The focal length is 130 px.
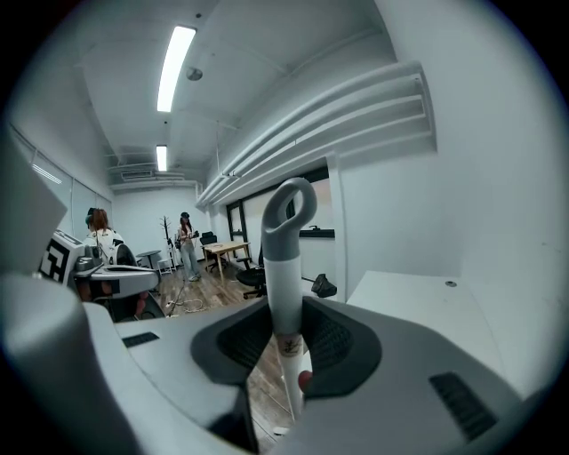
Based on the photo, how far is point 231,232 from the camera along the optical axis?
4.301 m

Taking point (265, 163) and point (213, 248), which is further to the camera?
point (213, 248)

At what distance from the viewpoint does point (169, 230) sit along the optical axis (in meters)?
3.747

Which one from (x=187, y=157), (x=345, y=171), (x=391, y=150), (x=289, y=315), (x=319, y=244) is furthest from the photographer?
(x=187, y=157)

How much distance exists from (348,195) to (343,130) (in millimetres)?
720

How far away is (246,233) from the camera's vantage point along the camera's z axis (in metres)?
3.568

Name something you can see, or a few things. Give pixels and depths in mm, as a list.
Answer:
- broom (283, 294): 86 mm

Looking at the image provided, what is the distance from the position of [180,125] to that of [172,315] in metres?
3.623

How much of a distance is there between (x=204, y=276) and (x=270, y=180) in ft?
9.371

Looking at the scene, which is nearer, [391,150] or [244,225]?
[391,150]

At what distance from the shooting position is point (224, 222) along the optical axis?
421.5 cm

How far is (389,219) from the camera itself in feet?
3.454

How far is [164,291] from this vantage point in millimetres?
2197

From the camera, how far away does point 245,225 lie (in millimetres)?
3549

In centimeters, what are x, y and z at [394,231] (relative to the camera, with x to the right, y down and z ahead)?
(100.6, 1.5, 103.8)

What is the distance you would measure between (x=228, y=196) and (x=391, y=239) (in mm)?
3501

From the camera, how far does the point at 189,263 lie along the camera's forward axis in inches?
113.49

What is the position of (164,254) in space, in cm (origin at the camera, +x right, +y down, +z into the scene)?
(-404.2, 83.7, 362.5)
